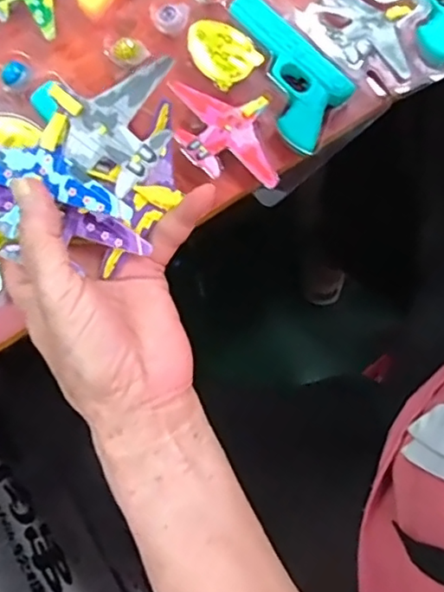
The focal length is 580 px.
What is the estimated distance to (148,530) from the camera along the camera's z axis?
11.28 inches

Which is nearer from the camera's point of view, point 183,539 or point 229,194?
point 183,539

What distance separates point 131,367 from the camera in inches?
10.84

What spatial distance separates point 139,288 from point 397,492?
0.790 ft

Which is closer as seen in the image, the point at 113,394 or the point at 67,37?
the point at 113,394

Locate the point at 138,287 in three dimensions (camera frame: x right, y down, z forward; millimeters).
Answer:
(-44, -5, 308)

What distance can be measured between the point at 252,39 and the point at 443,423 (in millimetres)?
281

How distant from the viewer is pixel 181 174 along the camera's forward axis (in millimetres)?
384

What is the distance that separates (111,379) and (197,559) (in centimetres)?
9.4

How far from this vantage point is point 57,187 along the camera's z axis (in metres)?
0.284

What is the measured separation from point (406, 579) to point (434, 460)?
0.081 metres

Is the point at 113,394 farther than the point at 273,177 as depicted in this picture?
No

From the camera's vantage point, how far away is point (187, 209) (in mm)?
295

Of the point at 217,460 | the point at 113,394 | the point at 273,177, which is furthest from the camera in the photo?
the point at 273,177

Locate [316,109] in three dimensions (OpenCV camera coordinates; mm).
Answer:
(63, -125, 380)

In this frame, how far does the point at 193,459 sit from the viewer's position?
0.960 ft

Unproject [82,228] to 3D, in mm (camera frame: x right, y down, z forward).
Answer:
(-71, -35, 294)

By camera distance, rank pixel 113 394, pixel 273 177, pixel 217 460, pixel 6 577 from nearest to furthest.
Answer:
1. pixel 113 394
2. pixel 217 460
3. pixel 273 177
4. pixel 6 577

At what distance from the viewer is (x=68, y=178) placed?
0.285 meters

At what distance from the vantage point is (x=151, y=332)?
0.293 metres

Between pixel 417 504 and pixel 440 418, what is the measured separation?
59mm

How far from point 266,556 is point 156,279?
14.8 centimetres

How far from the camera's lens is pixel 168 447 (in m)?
0.286
